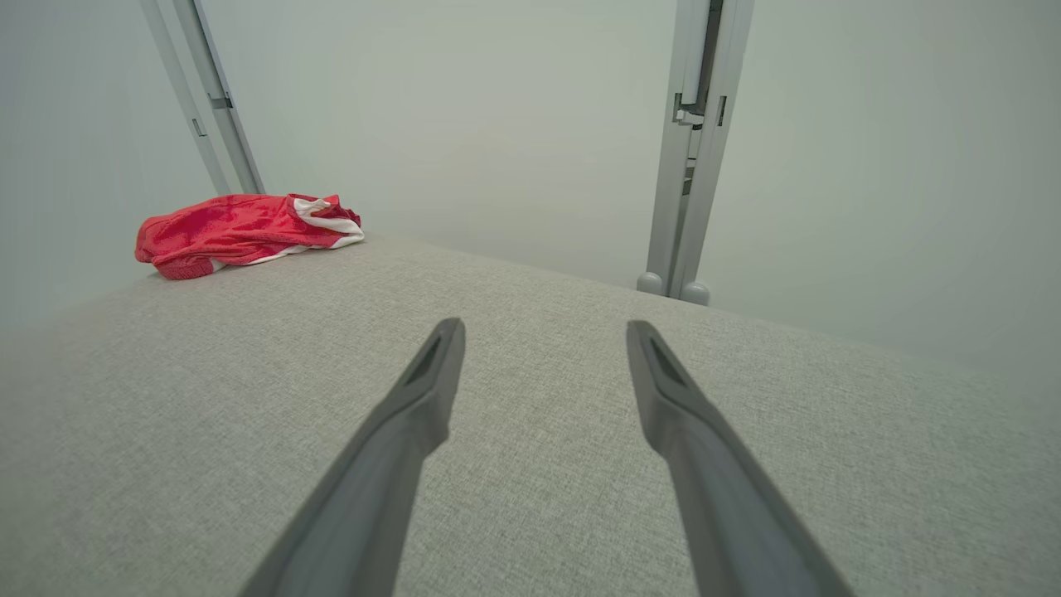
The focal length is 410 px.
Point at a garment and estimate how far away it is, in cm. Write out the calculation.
Position in the image: (241, 233)
Opposite edges: (135, 252), (347, 208)
Size in the image = √((347 − 135)² + (252 − 208)²) = 217 px
True size ≈ 22.5 cm
Depth = focal length × true size ÷ size in the image = 410 × 22.5 ÷ 217 = 42.5 cm
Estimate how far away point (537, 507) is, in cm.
19.1
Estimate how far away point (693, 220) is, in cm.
59.3
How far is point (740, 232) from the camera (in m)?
0.57
